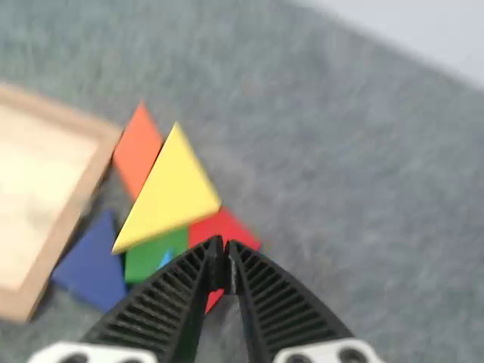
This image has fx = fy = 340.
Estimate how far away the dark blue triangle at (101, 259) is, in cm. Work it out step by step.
Actual size ≈ 3.2 cm
Edges: (77, 241), (123, 277)
Size in pixels = √((123 - 77)² + (277 - 241)²) = 58 px
Distance from the camera = focal length · actual size / size in pixels = 340 · 3.2 / 58 = 18.8 cm
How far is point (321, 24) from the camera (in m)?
0.365
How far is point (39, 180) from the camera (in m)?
0.200
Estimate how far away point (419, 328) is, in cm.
24.3
